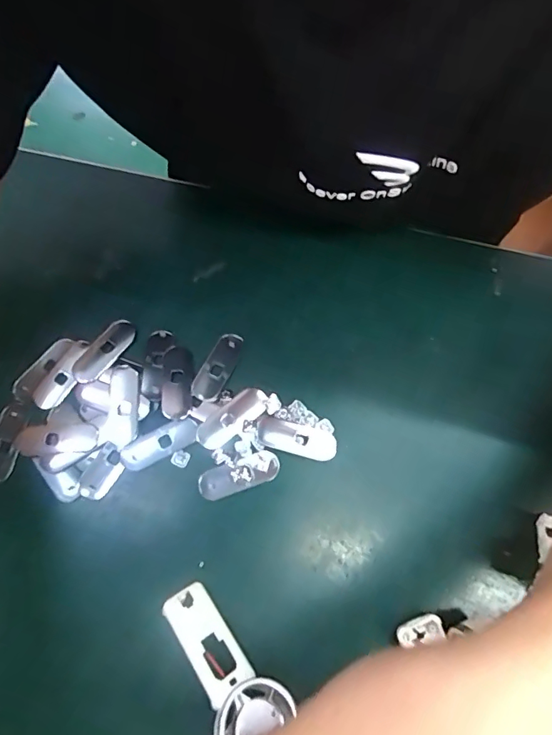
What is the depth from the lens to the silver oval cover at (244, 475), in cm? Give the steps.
Opposite edges: (198, 490), (279, 461)
Actual size across the line of sight ≈ 5.3 cm
Size in the image = √((279 - 198)² + (490 - 461)²) = 86 px
Focal length ≈ 480 px
Depth = focal length · actual size / size in the image = 480 · 5.3 / 86 = 29.6 cm
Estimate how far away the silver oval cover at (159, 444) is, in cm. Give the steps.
Opposite edges: (121, 462), (198, 425)
Actual size across the line of sight ≈ 5.4 cm
Size in the image = √((198 - 121)² + (462 - 425)²) = 85 px
Depth = focal length · actual size / size in the image = 480 · 5.4 / 85 = 30.5 cm
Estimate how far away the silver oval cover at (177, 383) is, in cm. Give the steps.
Opposite edges: (179, 346), (175, 420)
Actual size across the line of sight ≈ 4.9 cm
Size in the image = √((179 - 175)² + (420 - 346)²) = 74 px
Depth = focal length · actual size / size in the image = 480 · 4.9 / 74 = 31.8 cm
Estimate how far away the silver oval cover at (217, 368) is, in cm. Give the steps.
Opposite edges: (235, 334), (199, 401)
Actual size across the line of sight ≈ 5.0 cm
Size in the image = √((235 - 199)² + (401 - 334)²) = 76 px
Depth = focal length · actual size / size in the image = 480 · 5.0 / 76 = 31.6 cm
